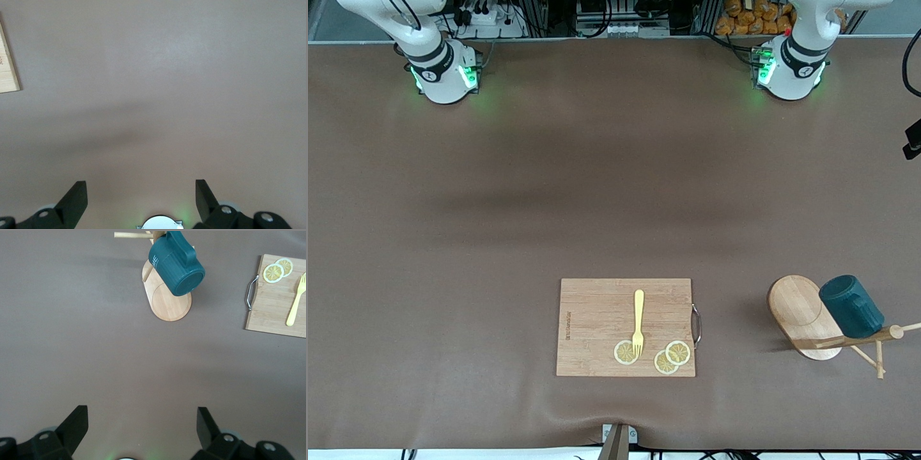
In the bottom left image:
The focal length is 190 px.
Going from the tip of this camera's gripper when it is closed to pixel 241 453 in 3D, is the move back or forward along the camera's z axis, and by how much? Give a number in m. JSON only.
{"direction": "back", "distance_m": 0.066}

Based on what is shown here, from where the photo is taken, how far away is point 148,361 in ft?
2.14

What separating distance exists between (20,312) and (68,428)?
679 millimetres

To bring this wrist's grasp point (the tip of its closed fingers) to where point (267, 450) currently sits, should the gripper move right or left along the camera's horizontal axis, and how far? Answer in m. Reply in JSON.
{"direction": "right", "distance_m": 0.068}

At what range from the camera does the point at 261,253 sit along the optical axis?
0.58 meters

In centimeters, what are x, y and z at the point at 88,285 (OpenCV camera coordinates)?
(-22.1, -20.7, 61.5)

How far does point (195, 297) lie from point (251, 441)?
1.896ft

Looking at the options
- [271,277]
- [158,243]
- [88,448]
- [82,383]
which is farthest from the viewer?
[88,448]

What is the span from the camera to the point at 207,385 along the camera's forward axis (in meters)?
0.66

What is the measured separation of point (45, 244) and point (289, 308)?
0.82 m

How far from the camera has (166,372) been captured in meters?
0.66

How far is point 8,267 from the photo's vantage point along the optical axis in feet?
2.00

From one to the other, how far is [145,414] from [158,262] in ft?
1.74

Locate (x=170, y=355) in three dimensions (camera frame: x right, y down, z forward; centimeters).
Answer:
(5.7, 2.7, 64.7)

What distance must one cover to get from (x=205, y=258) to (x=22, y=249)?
1.950 feet

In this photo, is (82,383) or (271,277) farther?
(82,383)

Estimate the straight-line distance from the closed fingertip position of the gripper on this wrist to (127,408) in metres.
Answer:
0.55

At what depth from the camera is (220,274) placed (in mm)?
601

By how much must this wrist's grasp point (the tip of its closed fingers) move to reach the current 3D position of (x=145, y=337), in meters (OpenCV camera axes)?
(-0.020, -0.096, 0.475)

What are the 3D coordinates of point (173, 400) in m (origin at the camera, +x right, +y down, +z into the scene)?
(0.069, 0.193, 0.674)

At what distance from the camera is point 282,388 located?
65.9cm

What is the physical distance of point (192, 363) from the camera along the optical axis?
0.65m

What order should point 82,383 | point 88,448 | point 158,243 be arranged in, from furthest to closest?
point 88,448 > point 82,383 > point 158,243

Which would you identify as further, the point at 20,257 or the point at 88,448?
the point at 88,448

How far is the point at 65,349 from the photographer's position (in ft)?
2.14

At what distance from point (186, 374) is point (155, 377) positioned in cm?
11.3

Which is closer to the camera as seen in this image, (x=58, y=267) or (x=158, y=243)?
(x=158, y=243)
